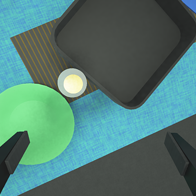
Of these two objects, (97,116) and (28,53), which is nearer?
(28,53)

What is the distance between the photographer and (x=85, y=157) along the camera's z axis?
44.0cm

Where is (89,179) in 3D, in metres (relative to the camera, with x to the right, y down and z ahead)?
(-0.076, 0.704, 1.336)

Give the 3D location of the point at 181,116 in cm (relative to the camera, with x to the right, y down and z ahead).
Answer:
(25.8, 5.7, 48.2)

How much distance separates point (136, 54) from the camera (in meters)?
0.426

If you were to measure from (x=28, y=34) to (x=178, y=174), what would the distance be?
172.1cm

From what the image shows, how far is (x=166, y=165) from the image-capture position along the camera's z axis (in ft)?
4.812

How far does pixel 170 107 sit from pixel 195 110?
3.47 inches

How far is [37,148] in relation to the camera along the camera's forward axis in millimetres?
404

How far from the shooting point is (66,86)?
24.3 cm

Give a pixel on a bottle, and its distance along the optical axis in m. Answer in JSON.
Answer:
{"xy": [71, 82], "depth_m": 0.244}

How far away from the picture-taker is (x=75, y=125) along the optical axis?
42.3 cm

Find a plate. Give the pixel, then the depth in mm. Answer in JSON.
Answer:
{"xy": [32, 117], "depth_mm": 395}

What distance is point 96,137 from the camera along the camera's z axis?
439 millimetres

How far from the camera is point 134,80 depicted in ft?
1.427

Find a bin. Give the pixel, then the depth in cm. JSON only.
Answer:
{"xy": [125, 44], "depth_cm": 41.7}

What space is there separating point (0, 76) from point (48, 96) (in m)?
0.123

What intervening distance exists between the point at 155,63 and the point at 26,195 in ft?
4.617

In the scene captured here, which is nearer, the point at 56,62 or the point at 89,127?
the point at 56,62
